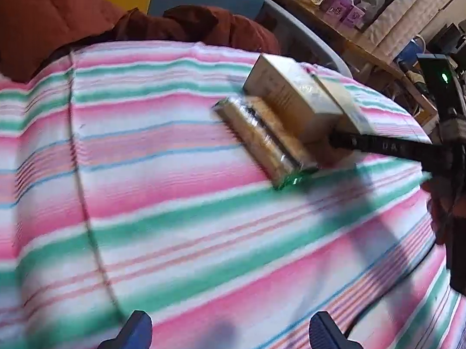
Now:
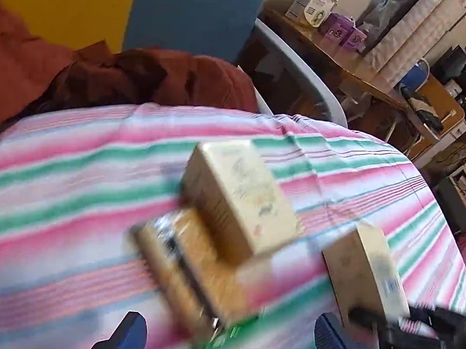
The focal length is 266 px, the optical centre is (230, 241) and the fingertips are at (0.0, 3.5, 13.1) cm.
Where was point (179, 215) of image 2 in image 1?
[251, 98]
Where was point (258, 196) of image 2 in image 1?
[310, 87]
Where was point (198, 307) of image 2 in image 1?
[280, 151]
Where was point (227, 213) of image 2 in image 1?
[289, 95]
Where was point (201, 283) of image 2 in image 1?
[278, 136]
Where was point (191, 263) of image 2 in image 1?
[268, 124]
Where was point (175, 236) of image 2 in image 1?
[252, 107]
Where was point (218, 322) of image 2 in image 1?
[295, 162]
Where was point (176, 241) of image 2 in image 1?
[254, 109]
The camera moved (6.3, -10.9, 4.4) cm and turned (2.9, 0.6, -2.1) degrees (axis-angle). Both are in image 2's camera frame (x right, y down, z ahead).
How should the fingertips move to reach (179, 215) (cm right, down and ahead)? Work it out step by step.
Match in image 1: (251, 98)
Lens distortion: too large to triangulate
Estimated depth ≈ 19.8 cm
Right of the camera = (x - centre x) × depth / focal length = (179 - 230) × 19.8 / 266 = -3.8 cm
Down from the camera = (y - centre y) × depth / focal length = (215 - 241) × 19.8 / 266 = -1.9 cm
From the fingertips = (right, down, depth) - fingertips = (-3.8, -1.9, 19.8) - (0.0, 3.5, 13.1) = (-3.8, -5.4, 6.7) cm
Between the fingers? no
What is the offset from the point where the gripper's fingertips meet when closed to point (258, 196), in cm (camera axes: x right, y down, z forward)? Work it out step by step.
Match in image 1: (310, 87)
Lens distortion: too large to triangulate
Estimated depth ≈ 19.6 cm
Right of the camera = (x - centre x) × depth / focal length = (258 - 230) × 19.6 / 266 = 2.1 cm
Down from the camera = (y - centre y) × depth / focal length = (196 - 241) × 19.6 / 266 = -3.3 cm
From the fingertips = (right, down, depth) - fingertips = (2.1, -3.3, 19.6) - (0.0, 3.5, 13.1) = (2.1, -6.8, 6.5) cm
Between the fingers? no
